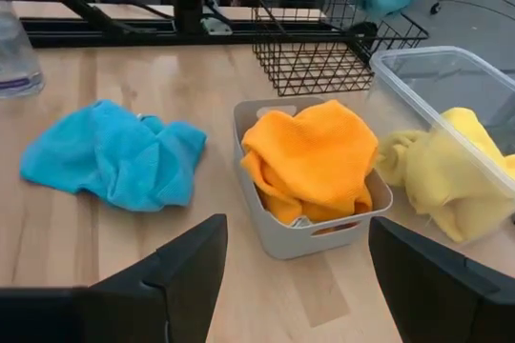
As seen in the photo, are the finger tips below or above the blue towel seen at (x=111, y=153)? In the photo, the finger tips are below the blue towel seen at (x=111, y=153).
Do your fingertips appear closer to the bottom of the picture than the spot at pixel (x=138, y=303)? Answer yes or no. No.
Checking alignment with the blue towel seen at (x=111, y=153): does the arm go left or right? Left for the blue towel seen at (x=111, y=153).
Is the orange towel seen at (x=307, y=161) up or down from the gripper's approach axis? Shift down.
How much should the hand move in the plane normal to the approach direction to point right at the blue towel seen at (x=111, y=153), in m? Move 0.190 m left and 0.044 m down.
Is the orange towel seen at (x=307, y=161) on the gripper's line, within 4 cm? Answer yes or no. No
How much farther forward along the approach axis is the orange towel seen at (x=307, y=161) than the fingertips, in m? 0.210 m or so.
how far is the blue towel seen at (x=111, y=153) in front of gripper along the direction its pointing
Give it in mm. 229 mm more.
